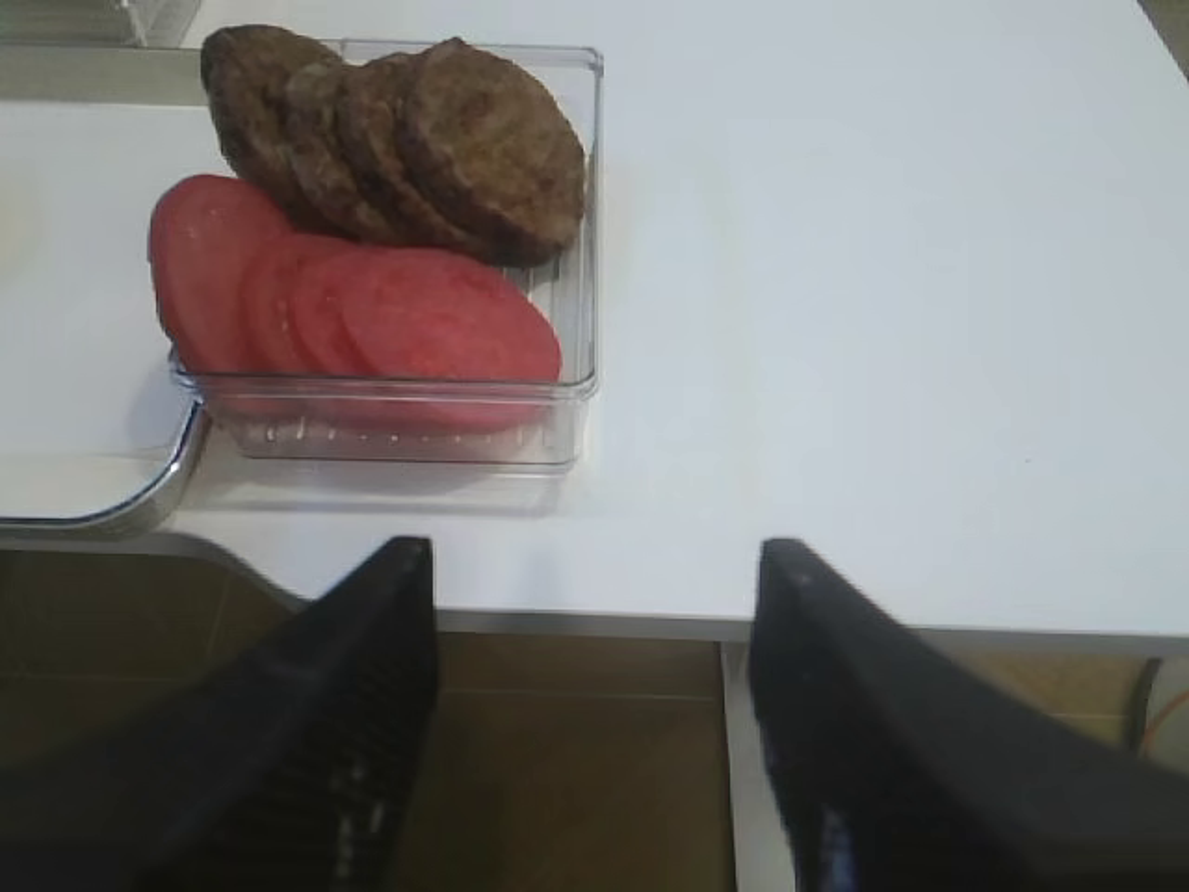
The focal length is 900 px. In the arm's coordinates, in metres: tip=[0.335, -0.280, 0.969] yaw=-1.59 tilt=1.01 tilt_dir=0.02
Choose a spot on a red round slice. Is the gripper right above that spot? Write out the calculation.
Red round slice: pixel (435, 314)
Spot straight below the gripper: (626, 880)
Gap right in the picture ≈ -0.062 m
Gap up in the picture ≈ 0.173 m
Picture right, in the arm's axes = (cos(yaw), sin(yaw)) = (cos(-1.59), sin(-1.59)) = (-0.019, -1.000)
Picture up, in the arm's axes = (-sin(yaw), cos(yaw)) = (1.000, -0.019)
Move = gap right * picture right + gap up * picture up = -0.062 * (-0.019, -1.000) + 0.173 * (1.000, -0.019) = (0.174, 0.059) m
Goal = tip + move = (0.335, -0.280) + (0.174, 0.059) = (0.509, -0.221) m
Distance to move = sqrt(0.174^2 + 0.059^2) = 0.184 m
Lined up (within 0.02 m)? 0.184 >= 0.02, so no
